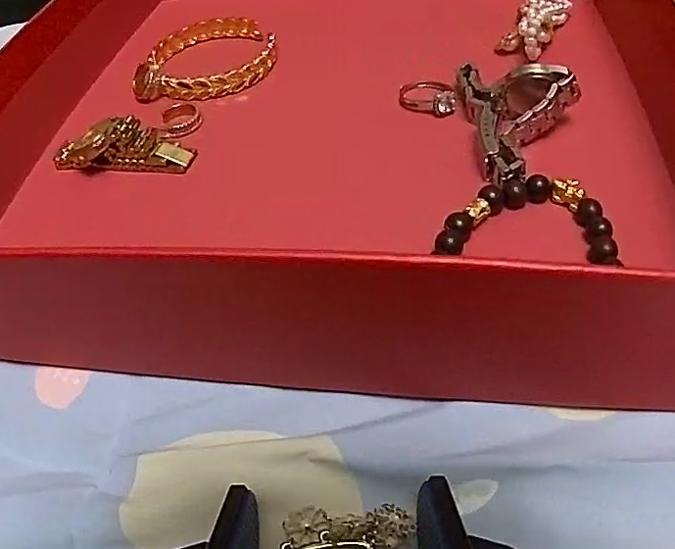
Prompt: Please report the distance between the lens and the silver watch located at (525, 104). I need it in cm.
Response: About 19.2 cm.

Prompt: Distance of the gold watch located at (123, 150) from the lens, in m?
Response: About 0.202 m.

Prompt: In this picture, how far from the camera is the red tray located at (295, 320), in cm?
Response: About 11.7 cm.

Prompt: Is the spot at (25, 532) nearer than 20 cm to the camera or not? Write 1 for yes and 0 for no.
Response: 1

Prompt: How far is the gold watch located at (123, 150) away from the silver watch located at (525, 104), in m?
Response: About 0.139 m.

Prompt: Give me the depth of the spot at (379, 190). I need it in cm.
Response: About 18.6 cm.

